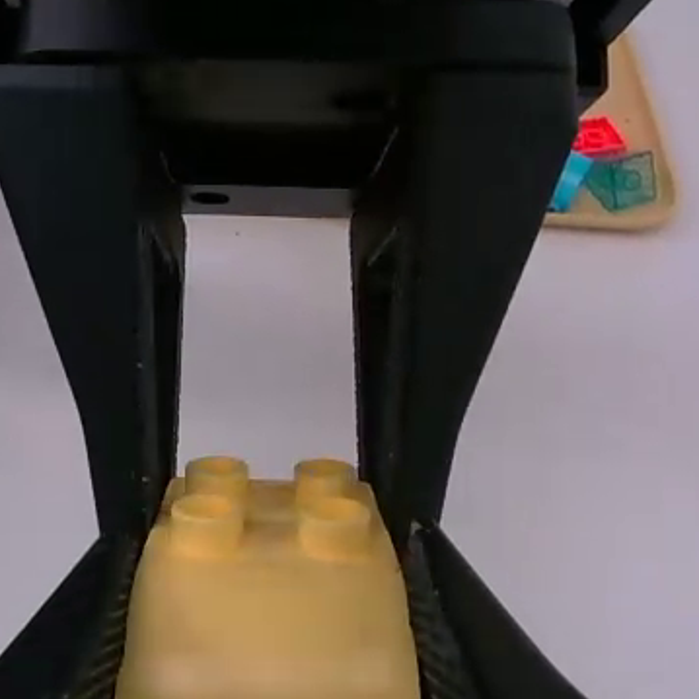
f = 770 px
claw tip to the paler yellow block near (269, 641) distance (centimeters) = 1.4
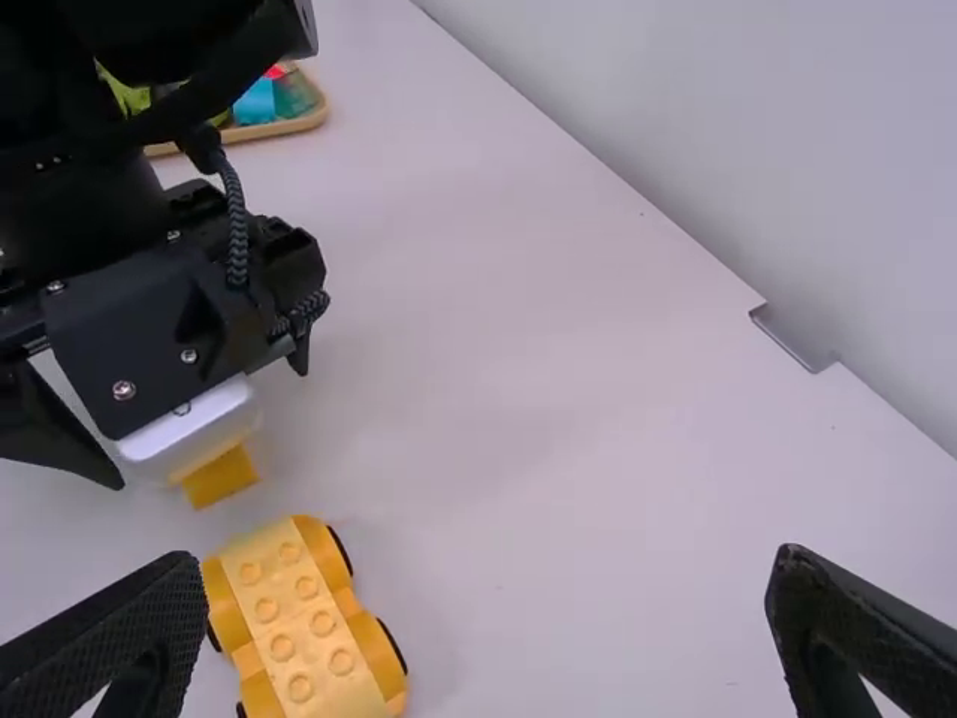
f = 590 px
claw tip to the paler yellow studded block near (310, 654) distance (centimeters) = 15.3
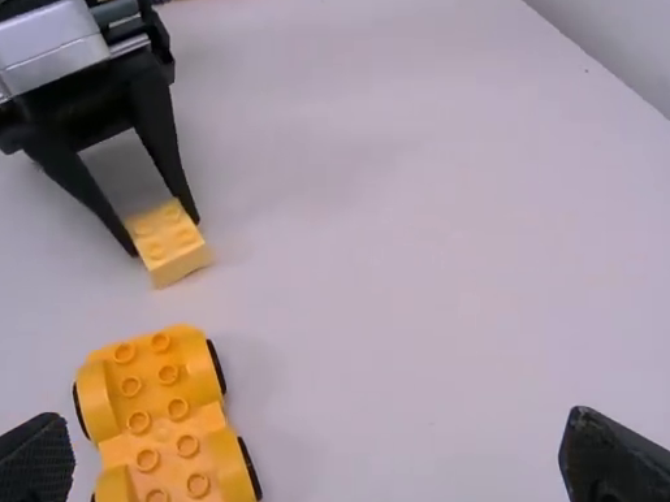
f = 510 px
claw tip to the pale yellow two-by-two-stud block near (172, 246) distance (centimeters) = 18.6
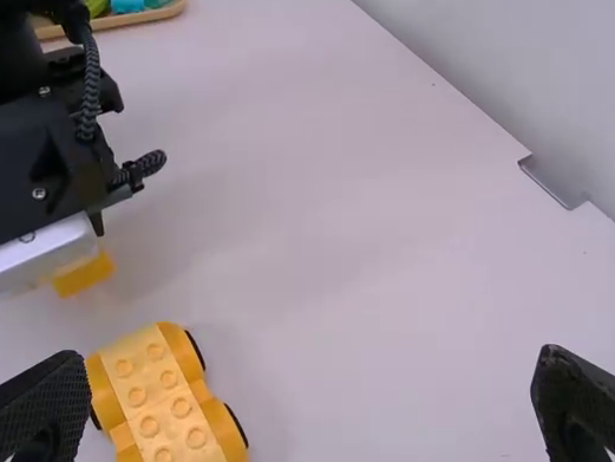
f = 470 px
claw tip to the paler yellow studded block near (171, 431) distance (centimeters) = 15.3
